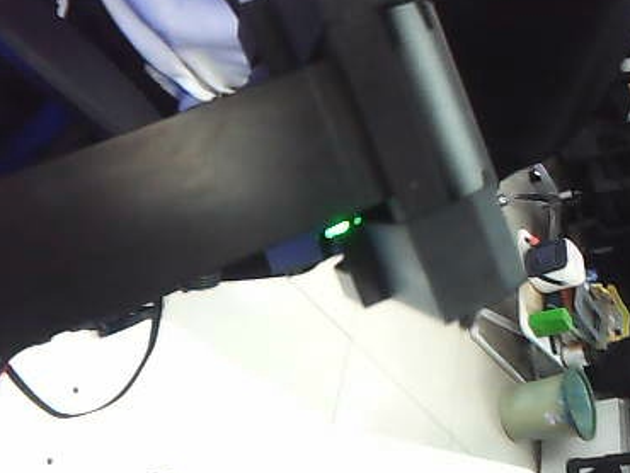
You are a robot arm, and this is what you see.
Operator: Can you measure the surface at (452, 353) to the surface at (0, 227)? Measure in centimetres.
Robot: Approximately 227.7 centimetres
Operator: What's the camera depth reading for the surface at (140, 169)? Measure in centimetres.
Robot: Approximately 17.0 centimetres
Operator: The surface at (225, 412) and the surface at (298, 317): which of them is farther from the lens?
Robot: The surface at (298, 317)
